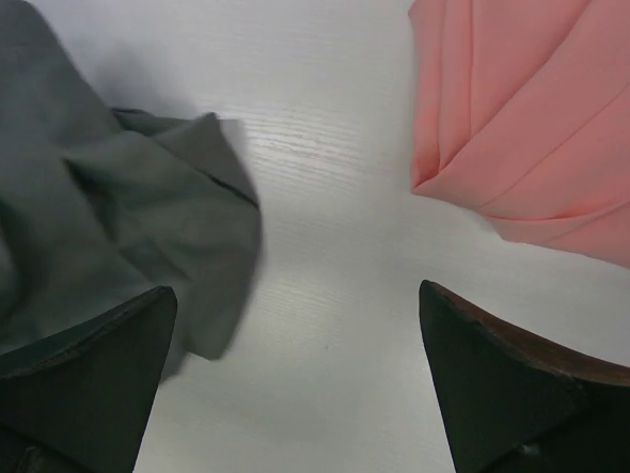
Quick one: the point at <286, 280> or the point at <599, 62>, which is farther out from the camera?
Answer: The point at <286, 280>
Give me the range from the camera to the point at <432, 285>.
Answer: 0.139 m
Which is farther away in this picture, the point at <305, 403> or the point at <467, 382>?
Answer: The point at <305, 403>
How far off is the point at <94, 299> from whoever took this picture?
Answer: 0.312 m
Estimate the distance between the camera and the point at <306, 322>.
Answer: 0.344 m
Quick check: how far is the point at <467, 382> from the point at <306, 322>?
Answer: 0.246 m
